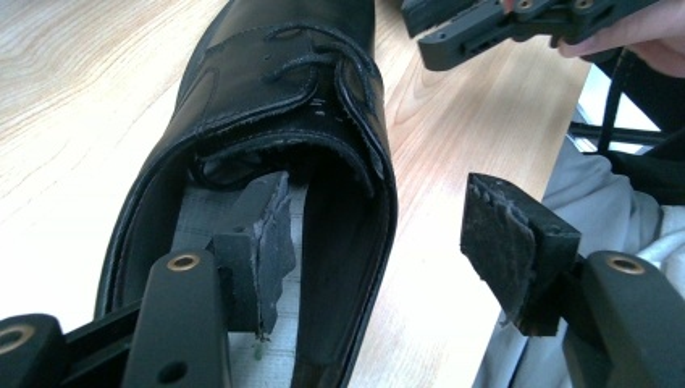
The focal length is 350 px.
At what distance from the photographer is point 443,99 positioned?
10.49 inches

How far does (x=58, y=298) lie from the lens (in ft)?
0.501

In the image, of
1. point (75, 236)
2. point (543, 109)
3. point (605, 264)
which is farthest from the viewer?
point (543, 109)

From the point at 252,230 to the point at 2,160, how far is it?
0.543ft

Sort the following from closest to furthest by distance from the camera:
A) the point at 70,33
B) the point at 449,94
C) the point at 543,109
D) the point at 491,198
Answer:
the point at 491,198, the point at 70,33, the point at 449,94, the point at 543,109

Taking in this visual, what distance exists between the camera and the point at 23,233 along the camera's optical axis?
15.5 centimetres

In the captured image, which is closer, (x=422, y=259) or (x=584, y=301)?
(x=584, y=301)

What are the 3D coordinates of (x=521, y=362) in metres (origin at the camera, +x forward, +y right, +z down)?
(0.226, 0.116, 0.110)

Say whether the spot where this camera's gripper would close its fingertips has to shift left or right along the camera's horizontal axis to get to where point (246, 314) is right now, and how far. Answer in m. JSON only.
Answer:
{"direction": "left", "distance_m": 0.031}

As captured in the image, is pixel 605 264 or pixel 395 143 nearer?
pixel 605 264

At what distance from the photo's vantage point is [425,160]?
0.798 feet

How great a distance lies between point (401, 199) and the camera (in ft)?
0.745

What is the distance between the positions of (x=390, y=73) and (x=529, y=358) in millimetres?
215

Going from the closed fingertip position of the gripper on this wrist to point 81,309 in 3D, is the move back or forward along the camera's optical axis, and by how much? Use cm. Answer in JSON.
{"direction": "forward", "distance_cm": 4.3}

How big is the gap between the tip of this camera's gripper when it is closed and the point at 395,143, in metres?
0.135

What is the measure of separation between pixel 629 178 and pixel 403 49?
0.768 feet

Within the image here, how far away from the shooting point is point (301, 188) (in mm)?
198

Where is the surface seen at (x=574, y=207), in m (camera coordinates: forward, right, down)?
(0.283, 0.188, 0.011)

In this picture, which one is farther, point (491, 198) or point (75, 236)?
point (75, 236)

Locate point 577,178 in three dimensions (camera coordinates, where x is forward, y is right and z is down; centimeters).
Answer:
(29.5, 19.9, -1.3)

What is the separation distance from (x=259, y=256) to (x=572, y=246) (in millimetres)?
65

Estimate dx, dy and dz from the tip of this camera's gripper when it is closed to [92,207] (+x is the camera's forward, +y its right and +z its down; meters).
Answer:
(0.056, -0.130, 0.005)

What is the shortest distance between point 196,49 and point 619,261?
21.7 centimetres

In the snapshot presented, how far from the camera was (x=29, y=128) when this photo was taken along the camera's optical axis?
0.169 meters

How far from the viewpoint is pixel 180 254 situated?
72mm

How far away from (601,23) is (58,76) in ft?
0.851

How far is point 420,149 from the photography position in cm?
24.5
